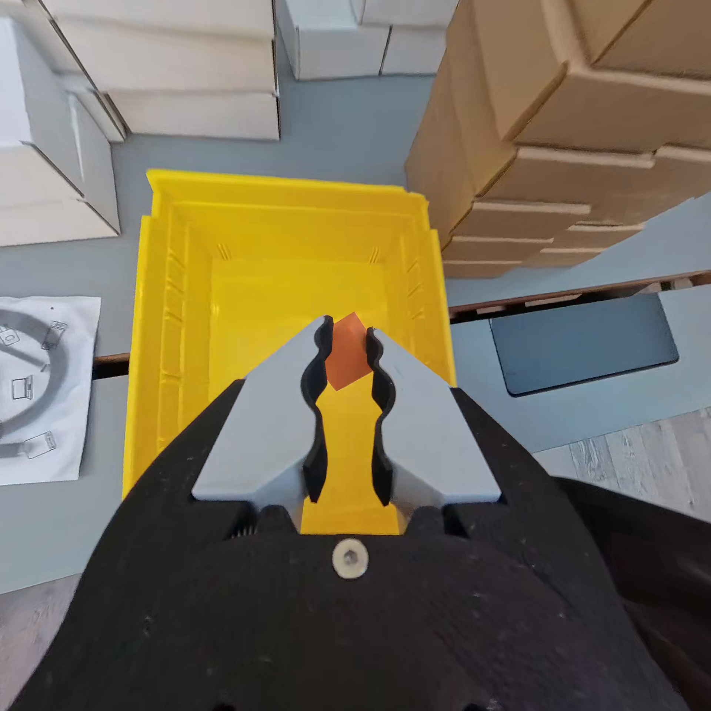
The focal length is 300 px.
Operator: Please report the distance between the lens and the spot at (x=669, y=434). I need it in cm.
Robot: 122.7 cm
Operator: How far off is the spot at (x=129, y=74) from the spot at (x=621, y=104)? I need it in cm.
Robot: 35.9 cm
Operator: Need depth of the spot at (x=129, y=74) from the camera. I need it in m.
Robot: 0.250 m
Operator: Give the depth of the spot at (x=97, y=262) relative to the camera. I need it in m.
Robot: 0.289 m
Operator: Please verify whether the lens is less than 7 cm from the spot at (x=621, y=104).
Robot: no
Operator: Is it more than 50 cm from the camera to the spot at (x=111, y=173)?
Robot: no
